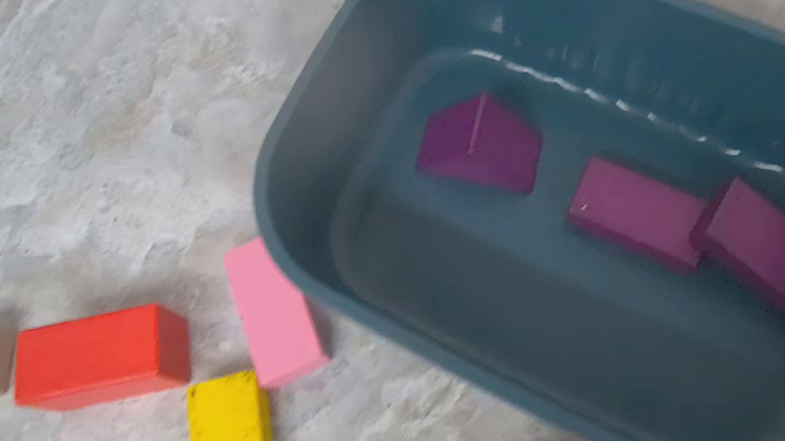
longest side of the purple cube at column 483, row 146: 5.6 centimetres
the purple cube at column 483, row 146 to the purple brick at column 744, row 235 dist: 11.7 centimetres
